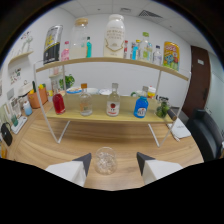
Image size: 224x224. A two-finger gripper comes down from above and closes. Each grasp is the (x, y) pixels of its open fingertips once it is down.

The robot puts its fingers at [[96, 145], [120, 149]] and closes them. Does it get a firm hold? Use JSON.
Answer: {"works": false, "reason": "slips"}

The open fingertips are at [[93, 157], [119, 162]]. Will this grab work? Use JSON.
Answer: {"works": true}

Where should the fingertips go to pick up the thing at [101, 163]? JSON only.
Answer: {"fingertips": [[91, 161], [119, 161]]}

